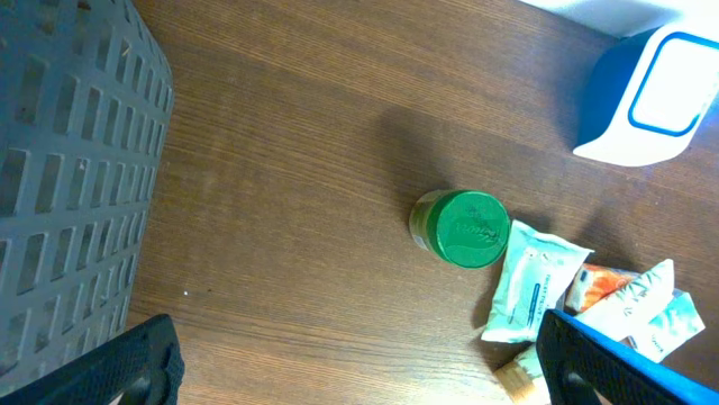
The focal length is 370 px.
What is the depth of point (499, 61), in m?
0.39
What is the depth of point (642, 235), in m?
0.43
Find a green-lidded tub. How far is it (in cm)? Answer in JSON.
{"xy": [457, 217], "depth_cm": 29.7}
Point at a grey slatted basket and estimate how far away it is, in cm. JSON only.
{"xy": [88, 100], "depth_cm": 18.4}
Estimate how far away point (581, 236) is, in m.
0.41
